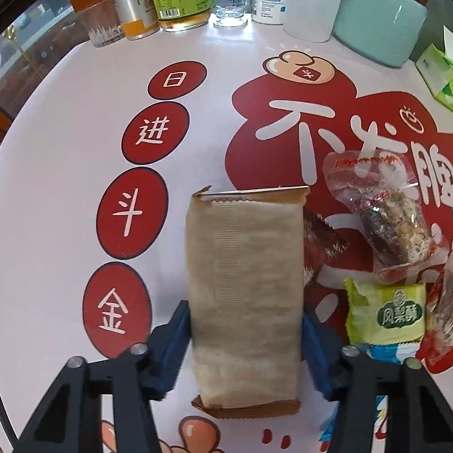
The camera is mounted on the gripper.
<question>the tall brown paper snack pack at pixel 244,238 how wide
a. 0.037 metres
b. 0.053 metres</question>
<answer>b</answer>
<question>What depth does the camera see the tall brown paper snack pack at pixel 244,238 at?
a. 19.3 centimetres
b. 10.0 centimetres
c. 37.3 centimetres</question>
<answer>b</answer>
